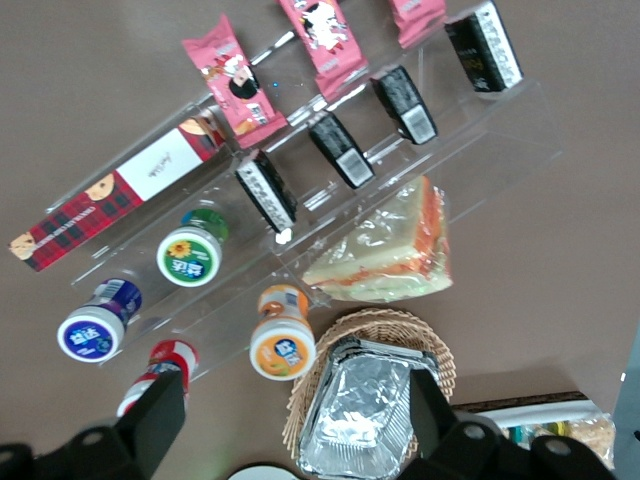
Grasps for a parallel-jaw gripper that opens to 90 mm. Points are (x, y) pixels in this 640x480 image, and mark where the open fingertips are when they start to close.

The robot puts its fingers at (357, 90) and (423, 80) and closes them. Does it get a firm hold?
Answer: Yes

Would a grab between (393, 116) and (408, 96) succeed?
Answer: No

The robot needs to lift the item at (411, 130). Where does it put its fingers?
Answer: [[378, 121], [422, 90]]

